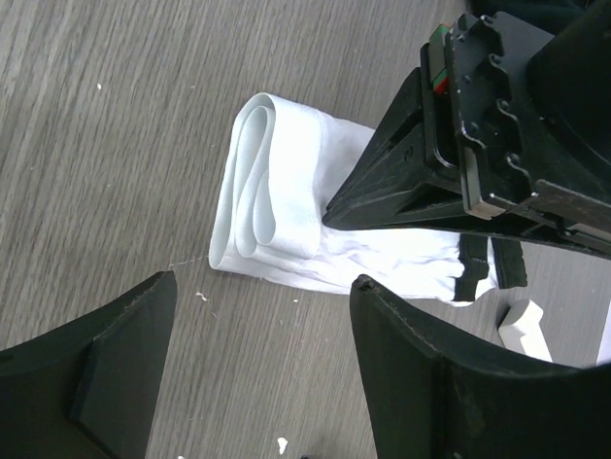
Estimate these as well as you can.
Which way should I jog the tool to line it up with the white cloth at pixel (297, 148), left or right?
The answer is right.
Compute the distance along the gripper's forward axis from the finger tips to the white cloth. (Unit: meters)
Still 0.066 m.
